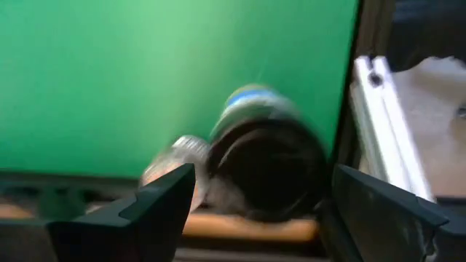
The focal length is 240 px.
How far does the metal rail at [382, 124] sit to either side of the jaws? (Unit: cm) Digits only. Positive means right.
7.9

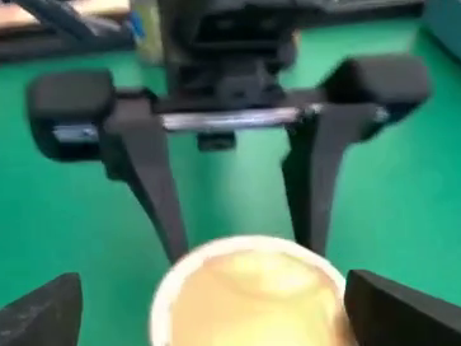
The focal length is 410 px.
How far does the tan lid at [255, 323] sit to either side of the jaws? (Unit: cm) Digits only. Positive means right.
1.6

